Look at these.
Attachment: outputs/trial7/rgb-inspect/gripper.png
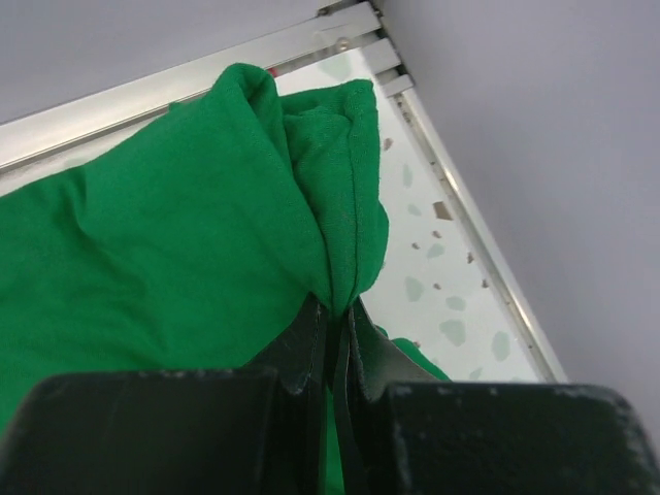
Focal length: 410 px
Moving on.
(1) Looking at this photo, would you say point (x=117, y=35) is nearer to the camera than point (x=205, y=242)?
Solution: no
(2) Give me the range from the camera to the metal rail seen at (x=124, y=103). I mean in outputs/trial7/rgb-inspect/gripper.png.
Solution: 9 inches
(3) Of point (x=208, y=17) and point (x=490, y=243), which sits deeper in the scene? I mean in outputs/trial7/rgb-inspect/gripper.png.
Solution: point (x=490, y=243)
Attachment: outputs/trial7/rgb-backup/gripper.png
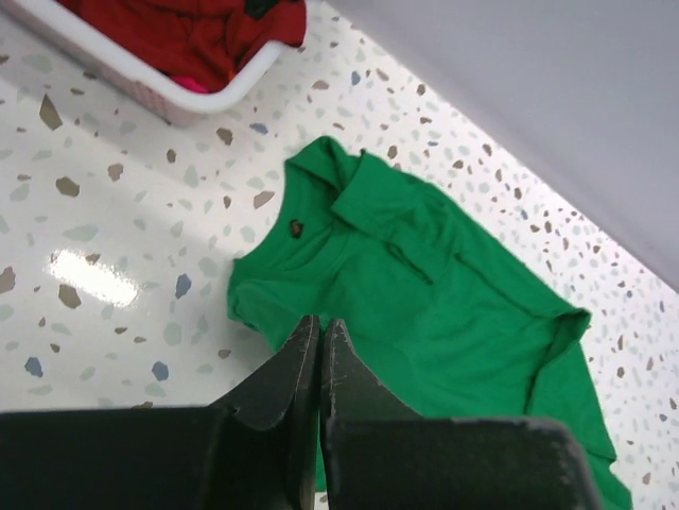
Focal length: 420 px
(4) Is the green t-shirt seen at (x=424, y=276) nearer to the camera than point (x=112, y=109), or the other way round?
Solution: point (x=112, y=109)
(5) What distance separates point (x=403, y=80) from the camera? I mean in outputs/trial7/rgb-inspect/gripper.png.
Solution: 12 inches
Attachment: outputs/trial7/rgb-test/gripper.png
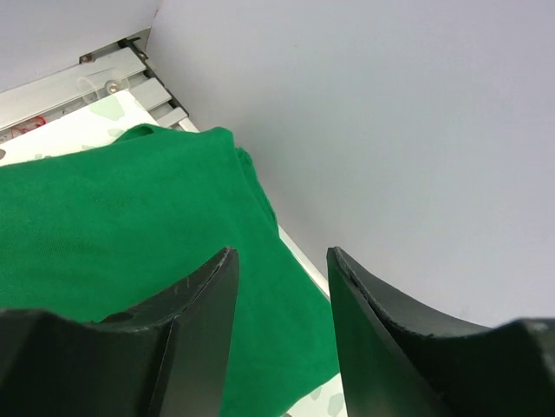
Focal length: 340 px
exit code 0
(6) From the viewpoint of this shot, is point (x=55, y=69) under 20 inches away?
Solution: yes
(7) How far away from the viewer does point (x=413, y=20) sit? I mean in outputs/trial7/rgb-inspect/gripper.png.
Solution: 11 inches
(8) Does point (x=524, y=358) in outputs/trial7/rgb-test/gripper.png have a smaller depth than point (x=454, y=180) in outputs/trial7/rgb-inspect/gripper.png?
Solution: yes
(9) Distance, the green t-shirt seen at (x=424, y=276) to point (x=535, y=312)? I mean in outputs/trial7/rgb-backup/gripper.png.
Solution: 7 inches
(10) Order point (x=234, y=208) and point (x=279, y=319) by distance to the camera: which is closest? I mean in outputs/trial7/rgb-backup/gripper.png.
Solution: point (x=279, y=319)
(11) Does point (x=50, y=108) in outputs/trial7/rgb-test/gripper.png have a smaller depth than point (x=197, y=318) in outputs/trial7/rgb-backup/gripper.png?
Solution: yes
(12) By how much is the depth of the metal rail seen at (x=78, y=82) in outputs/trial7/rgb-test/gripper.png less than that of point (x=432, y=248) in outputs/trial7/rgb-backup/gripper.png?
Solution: 10 inches
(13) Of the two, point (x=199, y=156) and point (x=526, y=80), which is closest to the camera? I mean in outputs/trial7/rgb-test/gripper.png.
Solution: point (x=526, y=80)
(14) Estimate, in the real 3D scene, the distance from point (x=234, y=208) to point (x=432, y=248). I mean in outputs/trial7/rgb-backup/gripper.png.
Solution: 9 inches
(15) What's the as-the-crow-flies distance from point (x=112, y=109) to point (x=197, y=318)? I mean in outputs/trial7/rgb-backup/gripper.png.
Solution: 8 inches
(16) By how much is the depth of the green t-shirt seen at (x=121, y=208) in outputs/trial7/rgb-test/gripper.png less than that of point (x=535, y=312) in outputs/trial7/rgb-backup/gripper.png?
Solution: 13 inches
